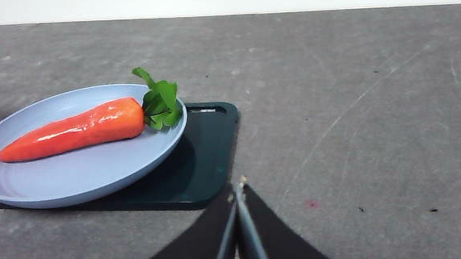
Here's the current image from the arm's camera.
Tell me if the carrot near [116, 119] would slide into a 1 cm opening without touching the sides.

No.

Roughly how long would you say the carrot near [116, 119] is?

12.5 cm.

